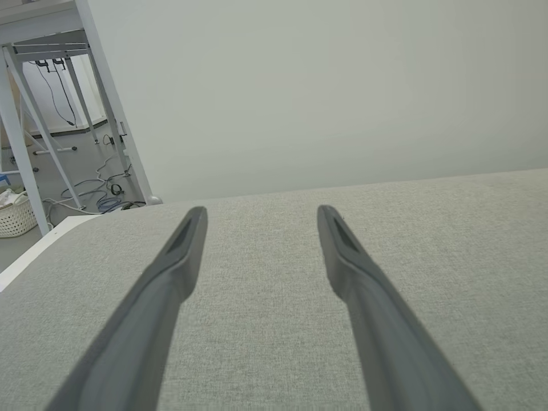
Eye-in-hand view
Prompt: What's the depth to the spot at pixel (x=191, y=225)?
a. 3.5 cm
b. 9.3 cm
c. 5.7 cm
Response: b. 9.3 cm

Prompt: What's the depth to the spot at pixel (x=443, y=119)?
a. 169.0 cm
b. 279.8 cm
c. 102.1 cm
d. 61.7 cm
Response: d. 61.7 cm

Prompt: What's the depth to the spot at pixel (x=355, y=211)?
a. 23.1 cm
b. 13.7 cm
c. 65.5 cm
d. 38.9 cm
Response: d. 38.9 cm

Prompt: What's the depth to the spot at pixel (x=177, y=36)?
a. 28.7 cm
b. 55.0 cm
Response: b. 55.0 cm

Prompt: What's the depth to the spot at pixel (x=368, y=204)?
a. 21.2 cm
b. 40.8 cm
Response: b. 40.8 cm

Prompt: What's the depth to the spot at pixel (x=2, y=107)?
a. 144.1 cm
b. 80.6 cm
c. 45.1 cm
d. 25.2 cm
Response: b. 80.6 cm

